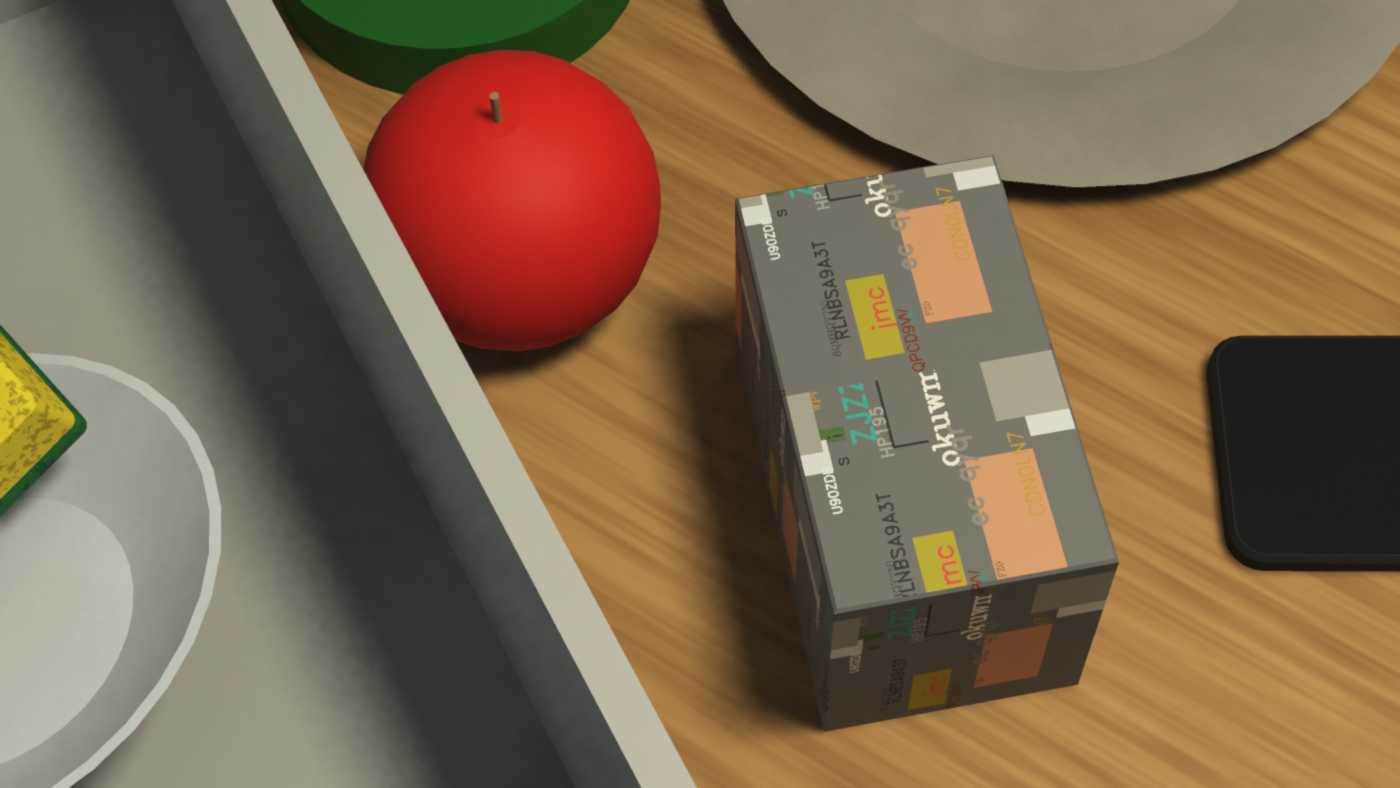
What is the true 3D distance from the box at (917, 443) to the surface at (363, 131)?
(a) 135 mm
(b) 50 mm
(c) 82 mm
(d) 223 mm
Answer:
(d) 223 mm
Is the surface at (363, 131) nearer to the point the photo was taken from than the surface at (383, 783)?
(a) No
(b) Yes
Answer:
(a) No
Say how far the surface at (1048, 637) is from the surface at (752, 359).
(a) 205 mm
(b) 107 mm
(c) 390 mm
Answer:
(b) 107 mm
Is distance camera to the box at (917, 443) smaller than 300 mm?
(a) No
(b) Yes
Answer:
(a) No
Is the surface at (1048, 637) less than 300 mm away from where the picture was taken?
(a) Yes
(b) No
Answer:
(b) No
